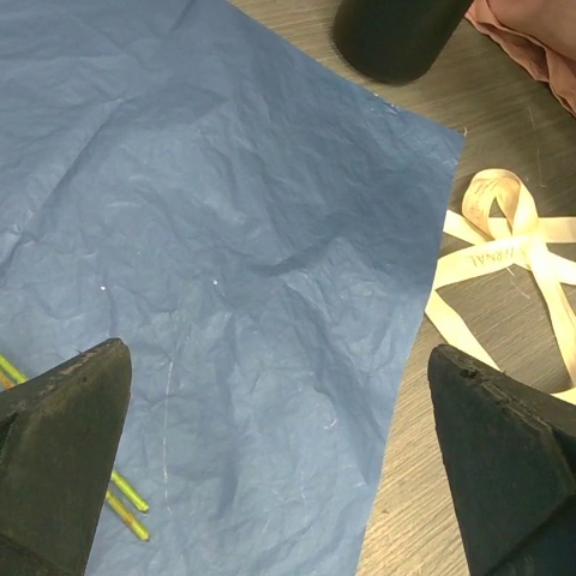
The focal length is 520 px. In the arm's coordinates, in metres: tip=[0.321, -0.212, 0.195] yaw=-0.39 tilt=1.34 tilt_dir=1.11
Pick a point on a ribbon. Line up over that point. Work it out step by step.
Ribbon: pixel (510, 239)
Going straight down, the gripper lands at: (192, 450)
Gap right in the image ≈ 0.234 m
Gap up in the image ≈ 0.169 m
Image right, in the arm's axes = (cos(yaw), sin(yaw)) = (cos(-0.39), sin(-0.39)) = (0.925, -0.380)
Image up, in the arm's axes = (-sin(yaw), cos(yaw)) = (0.380, 0.925)
Move = gap right × image right + gap up × image up = 0.234 × (0.925, -0.380) + 0.169 × (0.380, 0.925) = (0.281, 0.067) m
Goal = tip + move = (0.321, -0.212) + (0.281, 0.067) = (0.602, -0.145) m
Length of the move = √(0.281² + 0.067²) = 0.289 m
Lined up to begin with (within 0.02 m)? 0.289 ≥ 0.02, so no
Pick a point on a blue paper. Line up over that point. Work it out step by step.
Blue paper: pixel (132, 180)
Going straight down, the gripper lands at: (192, 450)
Gap right in the image ≈ -0.056 m
Gap up in the image ≈ 0.173 m
Image right, in the arm's axes = (cos(yaw), sin(yaw)) = (cos(-0.39), sin(-0.39)) = (0.925, -0.380)
Image up, in the arm's axes = (-sin(yaw), cos(yaw)) = (0.380, 0.925)
Move = gap right × image right + gap up × image up = -0.056 × (0.925, -0.380) + 0.173 × (0.380, 0.925) = (0.014, 0.181) m
Goal = tip + move = (0.321, -0.212) + (0.014, 0.181) = (0.335, -0.031) m
Length of the move = √(0.014² + 0.181²) = 0.182 m
Lined up to begin with (within 0.02 m)? 0.182 ≥ 0.02, so no
